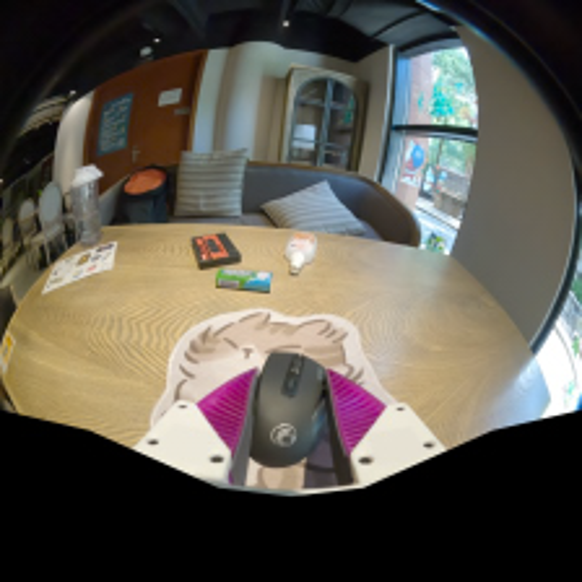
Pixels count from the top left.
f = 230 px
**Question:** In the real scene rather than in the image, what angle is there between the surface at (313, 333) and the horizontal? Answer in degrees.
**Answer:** 1

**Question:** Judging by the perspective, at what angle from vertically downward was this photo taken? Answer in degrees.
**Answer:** 55

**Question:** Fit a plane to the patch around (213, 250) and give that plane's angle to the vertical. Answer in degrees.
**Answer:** 89

